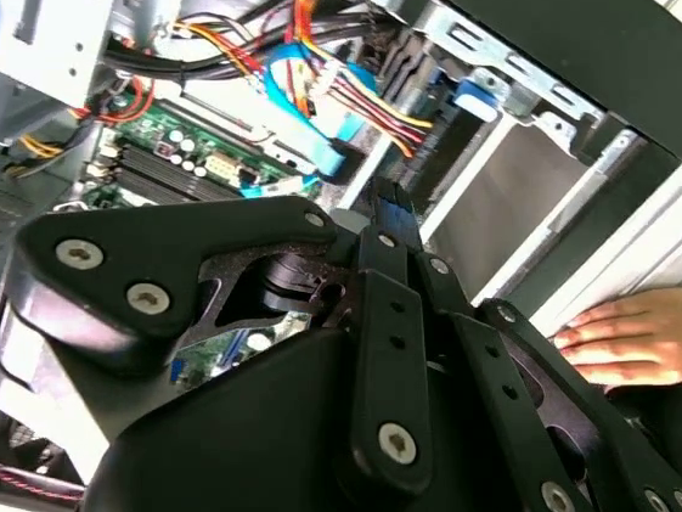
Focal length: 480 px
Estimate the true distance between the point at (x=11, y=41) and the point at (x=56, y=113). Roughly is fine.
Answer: 7 cm
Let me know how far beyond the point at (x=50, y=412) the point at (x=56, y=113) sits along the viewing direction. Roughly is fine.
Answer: The point at (x=56, y=113) sits 17 cm further back.
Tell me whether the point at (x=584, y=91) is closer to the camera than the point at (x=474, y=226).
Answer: yes
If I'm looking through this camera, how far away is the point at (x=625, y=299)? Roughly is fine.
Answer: Maybe 43 cm.
